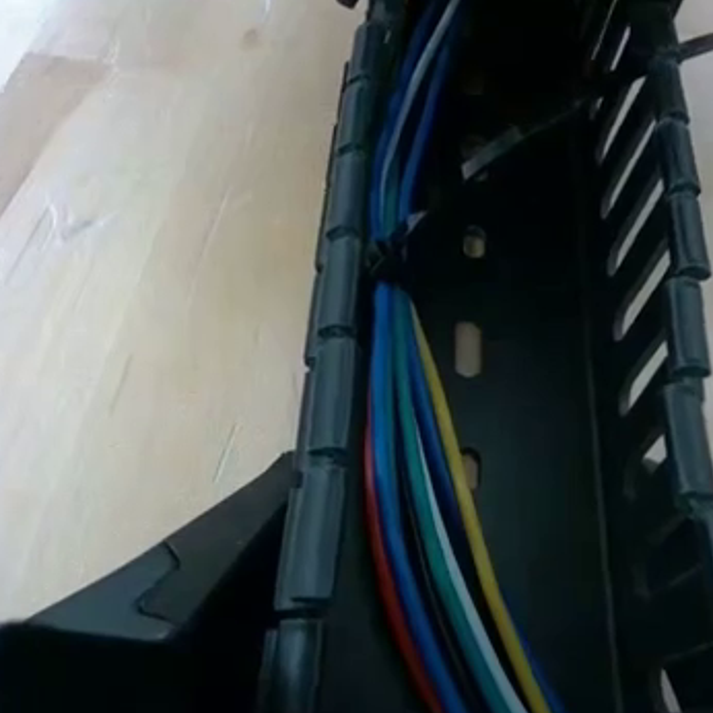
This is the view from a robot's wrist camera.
Suppose the wrist-camera picture is spun 180 degrees. Of the duct at pixel <678, 406> or the ziptie at pixel <384, 262>, which ends up closer to the image's bottom? -> the ziptie
With a gradient filter shading the lower part of the frame, which of the ziptie at pixel <384, 262> or the duct at pixel <678, 406> receives heavier shading? -> the duct
Which direction, left or right, is a sideways-moving arm going if it passes over the duct at pixel <678, 406> before the ziptie at pixel <384, 262>? -> left
After the duct at pixel <678, 406> and the ziptie at pixel <384, 262> trade places, the ziptie at pixel <384, 262> ends up on which side of where it started in the image, left or right? -> right
